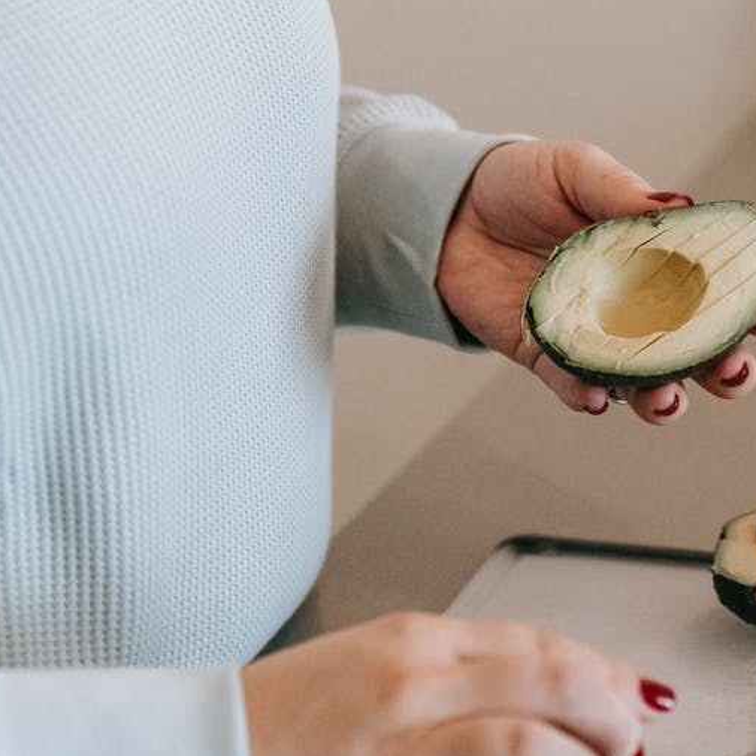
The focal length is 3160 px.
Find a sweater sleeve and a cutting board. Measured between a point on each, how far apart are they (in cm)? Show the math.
Sweater sleeve: at (399, 211), depth ≈ 125.9 cm
Cutting board: at (659, 638), depth ≈ 120.5 cm
Offset in the image plane ≈ 19.7 cm
Depth offset = 125.9 − 120.5 = 5.4 cm
Distance = √(offset in the image plane² + depth offset²) = √(19.7² + 5.4²) = 20.4 cm
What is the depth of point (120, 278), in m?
1.05
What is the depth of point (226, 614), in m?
1.13
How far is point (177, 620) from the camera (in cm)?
110.6
